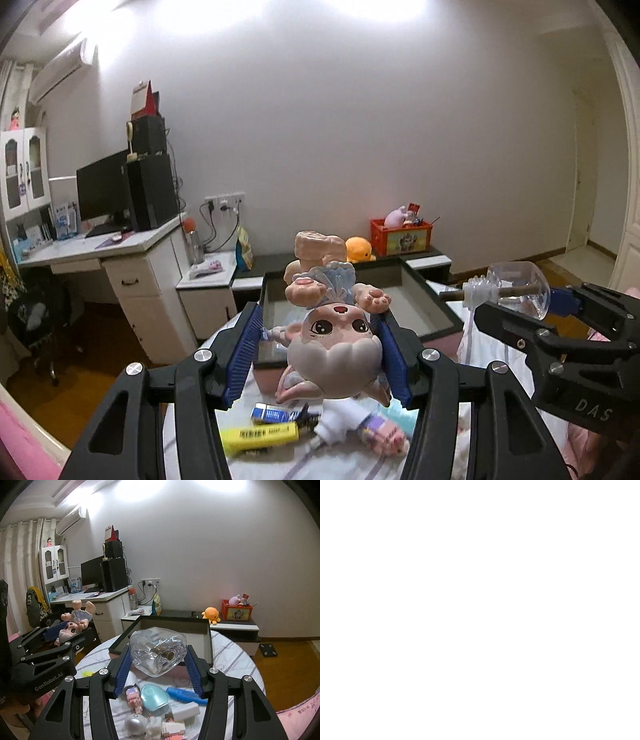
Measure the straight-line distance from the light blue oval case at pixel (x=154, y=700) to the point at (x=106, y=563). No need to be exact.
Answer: 1.31 m
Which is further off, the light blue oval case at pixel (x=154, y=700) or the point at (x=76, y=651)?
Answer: The light blue oval case at pixel (x=154, y=700)
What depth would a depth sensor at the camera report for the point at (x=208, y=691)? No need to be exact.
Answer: 0.06 m
